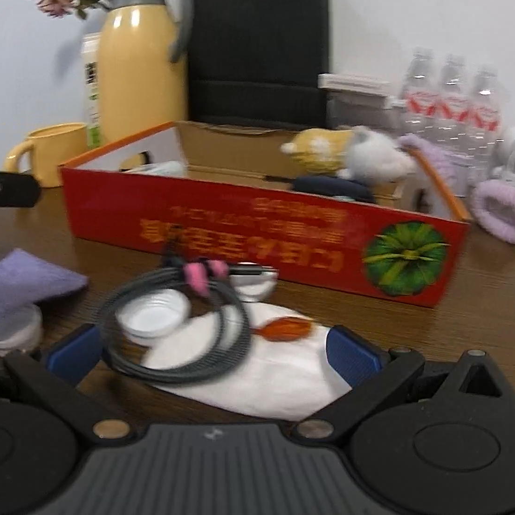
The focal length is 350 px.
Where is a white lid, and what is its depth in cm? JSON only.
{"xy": [156, 313], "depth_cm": 20.0}
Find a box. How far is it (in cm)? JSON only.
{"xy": [236, 209], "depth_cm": 23.7}
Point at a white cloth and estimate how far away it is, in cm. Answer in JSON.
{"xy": [285, 381], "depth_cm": 15.5}
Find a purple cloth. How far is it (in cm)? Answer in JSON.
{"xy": [21, 280], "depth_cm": 24.2}
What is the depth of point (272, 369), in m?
0.16
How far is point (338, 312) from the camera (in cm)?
22.1
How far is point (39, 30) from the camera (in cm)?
75.3
